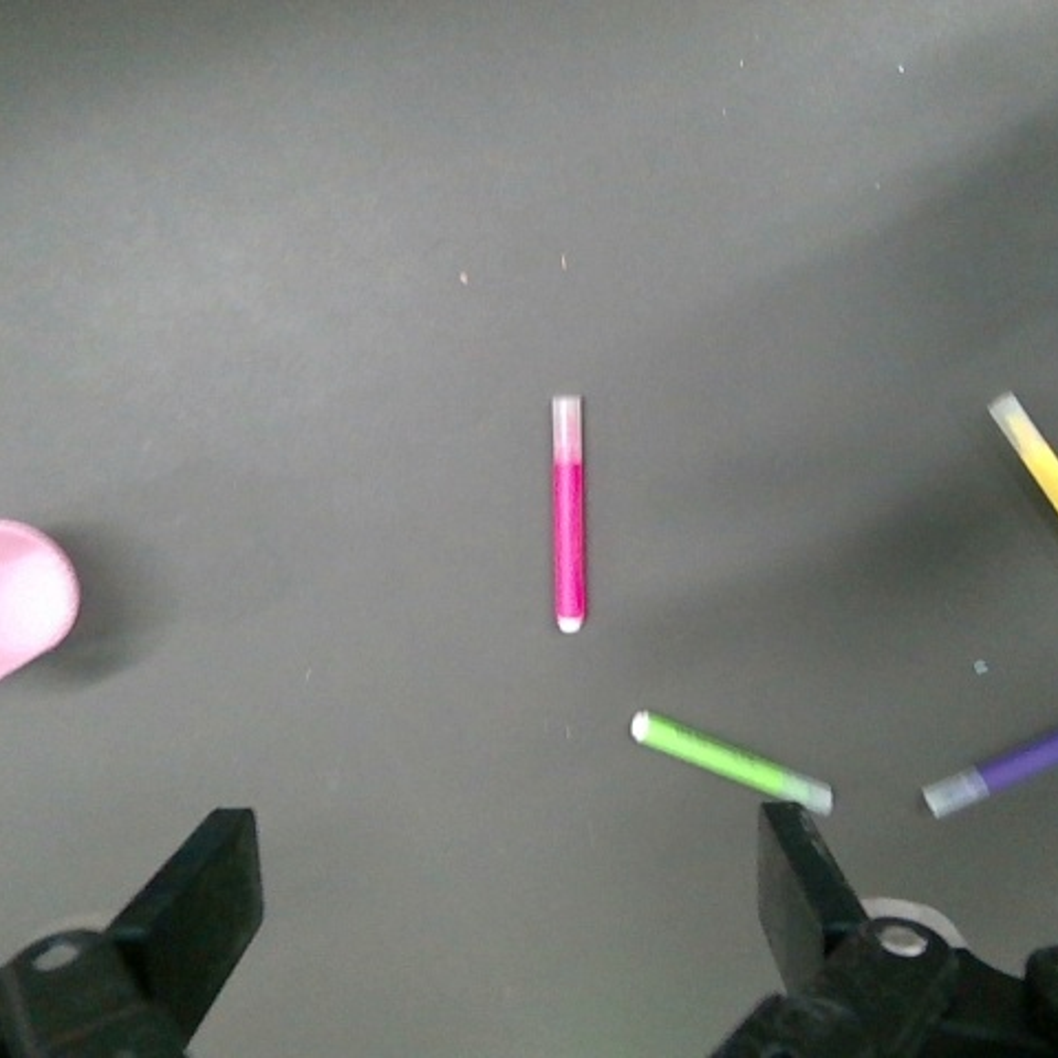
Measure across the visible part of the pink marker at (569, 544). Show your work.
Actual size ≈ 13.4 cm
Edges: (566, 397), (571, 631)
Size in the image = √((571 − 566)² + (631 − 397)²) = 234 px
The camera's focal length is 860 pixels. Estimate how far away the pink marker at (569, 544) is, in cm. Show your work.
Distance from the camera = focal length × actual size ÷ size in the image = 860 × 13.4 ÷ 234 = 49.2 cm
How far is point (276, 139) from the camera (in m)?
0.45
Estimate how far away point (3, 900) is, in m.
0.54
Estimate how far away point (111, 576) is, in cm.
49.3
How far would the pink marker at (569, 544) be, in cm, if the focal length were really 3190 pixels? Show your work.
Distance from the camera = focal length × actual size ÷ size in the image = 3190 × 13.4 ÷ 234 = 182.7 cm
